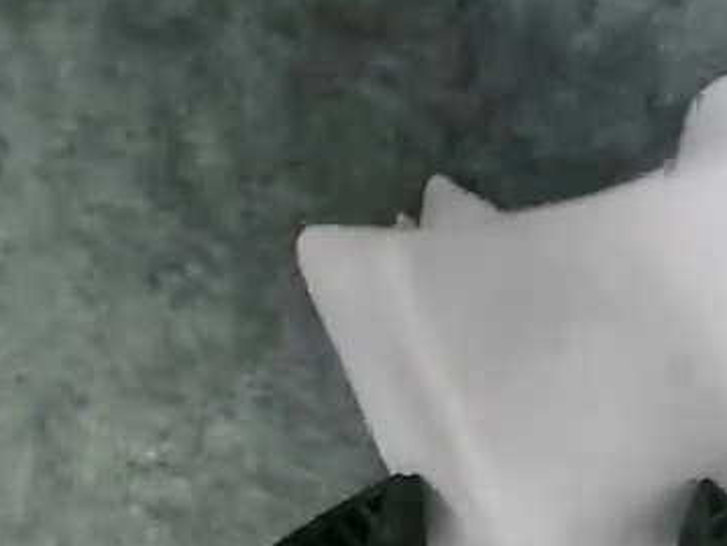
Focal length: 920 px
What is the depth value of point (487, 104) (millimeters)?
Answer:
About 107 mm
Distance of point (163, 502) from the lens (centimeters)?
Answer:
About 12.5 cm
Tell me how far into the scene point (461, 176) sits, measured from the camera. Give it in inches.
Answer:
About 4.3 in
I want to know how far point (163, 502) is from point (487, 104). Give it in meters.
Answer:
About 0.067 m
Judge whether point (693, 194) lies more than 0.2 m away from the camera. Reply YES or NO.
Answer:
NO
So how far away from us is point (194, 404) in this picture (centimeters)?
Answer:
About 12.1 cm
